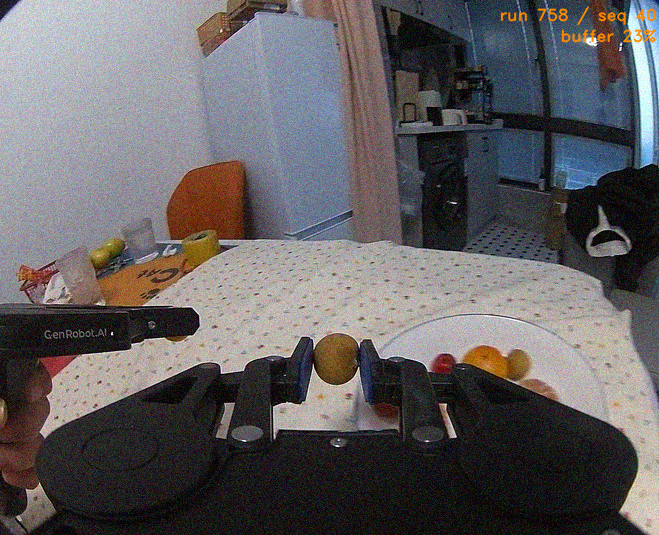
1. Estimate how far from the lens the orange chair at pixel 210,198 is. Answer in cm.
119 cm
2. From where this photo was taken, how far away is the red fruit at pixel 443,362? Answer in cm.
26 cm
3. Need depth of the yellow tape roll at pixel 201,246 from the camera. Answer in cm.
59 cm
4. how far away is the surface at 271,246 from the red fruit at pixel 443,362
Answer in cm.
46 cm
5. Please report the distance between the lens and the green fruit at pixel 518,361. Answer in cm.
23 cm
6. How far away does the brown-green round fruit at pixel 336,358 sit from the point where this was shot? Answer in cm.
13 cm
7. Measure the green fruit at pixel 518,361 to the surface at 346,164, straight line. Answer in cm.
113 cm
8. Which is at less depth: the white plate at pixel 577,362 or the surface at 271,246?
The white plate at pixel 577,362
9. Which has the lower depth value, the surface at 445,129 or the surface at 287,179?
The surface at 287,179
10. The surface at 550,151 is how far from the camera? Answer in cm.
198 cm
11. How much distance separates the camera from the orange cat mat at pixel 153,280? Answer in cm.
57 cm
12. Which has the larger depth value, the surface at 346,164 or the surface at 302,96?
The surface at 346,164
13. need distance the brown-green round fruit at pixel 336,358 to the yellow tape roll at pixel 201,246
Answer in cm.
55 cm
